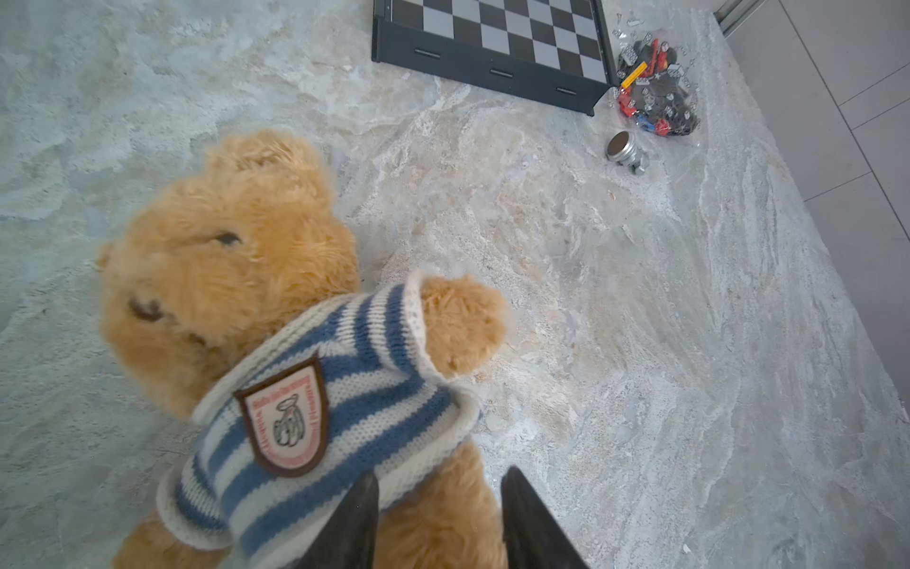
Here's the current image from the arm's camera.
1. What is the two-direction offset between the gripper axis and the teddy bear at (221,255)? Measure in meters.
left: 0.086 meters, then up: 0.047 meters
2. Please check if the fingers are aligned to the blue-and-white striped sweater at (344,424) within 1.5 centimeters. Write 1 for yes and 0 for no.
0
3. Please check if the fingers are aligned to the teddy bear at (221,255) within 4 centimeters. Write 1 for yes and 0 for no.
0
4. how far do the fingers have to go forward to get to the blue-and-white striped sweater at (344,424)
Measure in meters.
~0.024 meters
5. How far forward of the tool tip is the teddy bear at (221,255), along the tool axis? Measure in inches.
~2.4 inches
